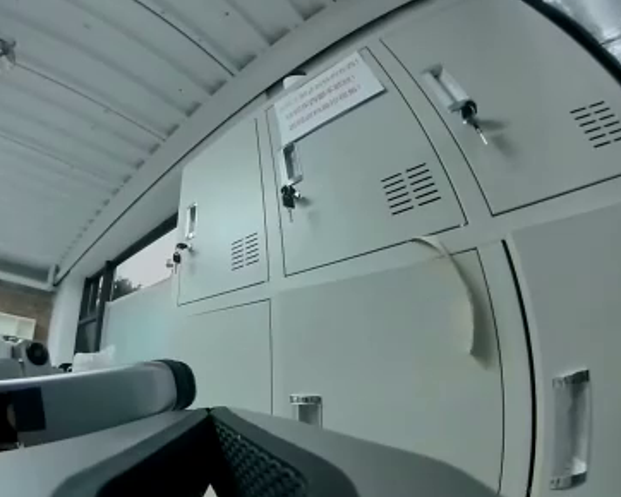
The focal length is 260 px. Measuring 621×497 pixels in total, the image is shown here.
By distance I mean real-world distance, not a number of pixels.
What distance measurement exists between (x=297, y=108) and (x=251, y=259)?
0.342 m

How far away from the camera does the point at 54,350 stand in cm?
230.7

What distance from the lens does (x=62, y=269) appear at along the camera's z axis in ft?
9.341

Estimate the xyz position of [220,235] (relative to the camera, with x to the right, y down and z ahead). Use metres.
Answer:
(-0.190, -0.031, 0.536)

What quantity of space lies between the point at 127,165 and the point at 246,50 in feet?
4.444

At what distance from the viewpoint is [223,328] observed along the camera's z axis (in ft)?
1.446

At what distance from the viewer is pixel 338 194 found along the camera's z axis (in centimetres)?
42.7

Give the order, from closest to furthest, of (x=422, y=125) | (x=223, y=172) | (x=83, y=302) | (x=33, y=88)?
1. (x=422, y=125)
2. (x=223, y=172)
3. (x=33, y=88)
4. (x=83, y=302)

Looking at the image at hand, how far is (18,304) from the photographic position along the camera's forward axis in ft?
7.636

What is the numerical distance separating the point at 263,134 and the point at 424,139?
13.53 inches

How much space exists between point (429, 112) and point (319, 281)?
0.308 metres

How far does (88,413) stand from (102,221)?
9.863 feet

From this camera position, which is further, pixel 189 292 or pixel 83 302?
pixel 83 302

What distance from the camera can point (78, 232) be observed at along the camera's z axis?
2.394 meters

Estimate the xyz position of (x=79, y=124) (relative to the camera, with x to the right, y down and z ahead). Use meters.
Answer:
(-1.569, -1.009, 1.321)

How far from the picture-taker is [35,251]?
2.442 m

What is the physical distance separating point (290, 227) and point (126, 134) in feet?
6.275

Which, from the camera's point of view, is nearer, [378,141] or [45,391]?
[45,391]

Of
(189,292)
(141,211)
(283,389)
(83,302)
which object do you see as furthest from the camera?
(83,302)

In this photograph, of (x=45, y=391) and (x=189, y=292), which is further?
(x=189, y=292)

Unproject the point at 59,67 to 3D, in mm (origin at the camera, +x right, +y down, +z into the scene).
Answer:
(-1373, -1220, 940)

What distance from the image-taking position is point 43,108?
1083mm

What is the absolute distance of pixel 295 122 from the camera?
1.759 feet
